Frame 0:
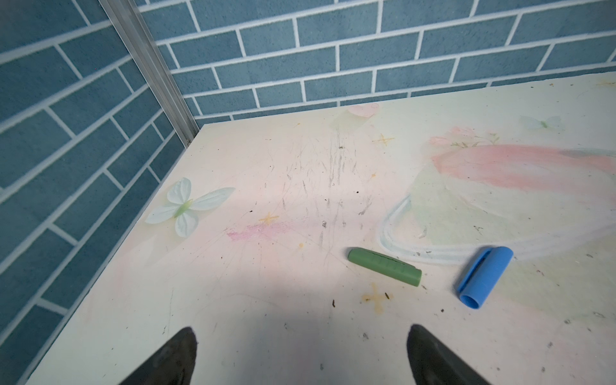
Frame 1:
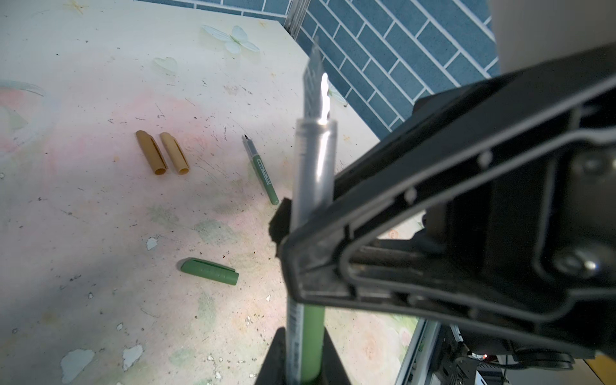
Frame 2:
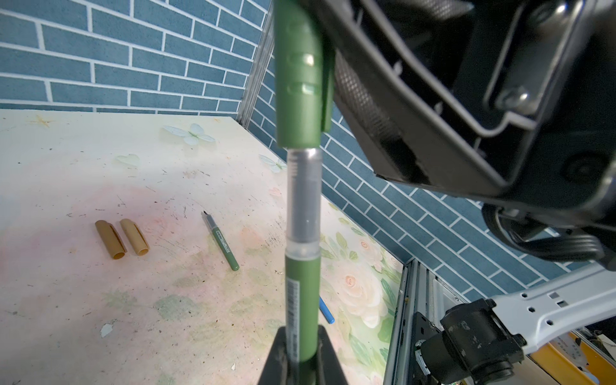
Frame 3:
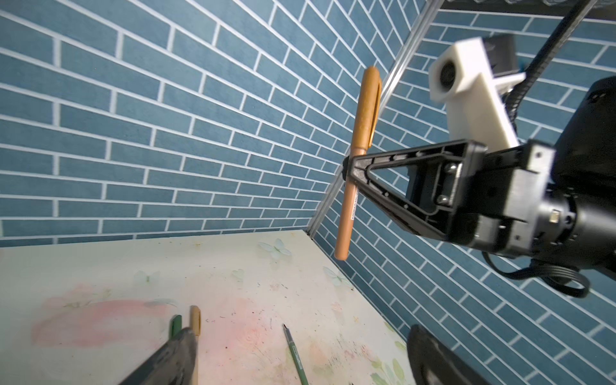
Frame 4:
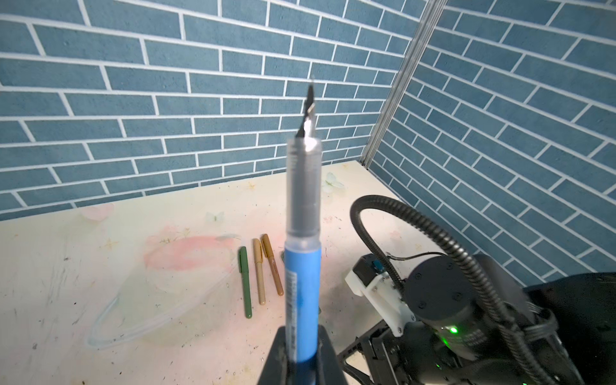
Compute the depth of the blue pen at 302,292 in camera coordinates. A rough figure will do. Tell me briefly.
7 cm, roughly.

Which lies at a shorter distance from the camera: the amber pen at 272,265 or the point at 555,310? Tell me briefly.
Should be the point at 555,310.

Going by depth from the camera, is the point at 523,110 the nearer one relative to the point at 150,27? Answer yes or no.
no

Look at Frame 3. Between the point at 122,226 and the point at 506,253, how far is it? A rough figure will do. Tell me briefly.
~62 cm

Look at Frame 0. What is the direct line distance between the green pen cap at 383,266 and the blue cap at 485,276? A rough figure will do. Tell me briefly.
Around 7 cm.

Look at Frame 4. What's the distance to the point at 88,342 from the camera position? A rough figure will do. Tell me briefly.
Depth: 31 cm.

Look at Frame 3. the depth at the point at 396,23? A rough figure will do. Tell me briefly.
Close to 63 cm.

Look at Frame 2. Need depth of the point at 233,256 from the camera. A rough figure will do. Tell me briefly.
36 cm, roughly.

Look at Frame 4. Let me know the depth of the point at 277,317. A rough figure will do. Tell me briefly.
About 39 cm.

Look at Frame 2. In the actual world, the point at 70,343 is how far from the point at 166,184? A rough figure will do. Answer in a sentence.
It's about 26 cm.

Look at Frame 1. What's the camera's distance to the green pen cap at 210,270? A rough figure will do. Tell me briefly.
Depth: 23 cm.

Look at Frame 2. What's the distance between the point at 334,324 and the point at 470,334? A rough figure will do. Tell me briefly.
About 19 cm apart.

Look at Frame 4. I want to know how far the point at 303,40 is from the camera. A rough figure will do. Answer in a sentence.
I'd estimate 48 cm.

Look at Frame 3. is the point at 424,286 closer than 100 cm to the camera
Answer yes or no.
yes

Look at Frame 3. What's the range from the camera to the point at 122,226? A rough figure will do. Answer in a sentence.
The point at 122,226 sits about 48 cm away.

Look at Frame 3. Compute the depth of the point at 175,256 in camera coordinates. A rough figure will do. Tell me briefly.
Roughly 52 cm from the viewpoint.

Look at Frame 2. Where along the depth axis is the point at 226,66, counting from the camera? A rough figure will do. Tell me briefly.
Roughly 62 cm.

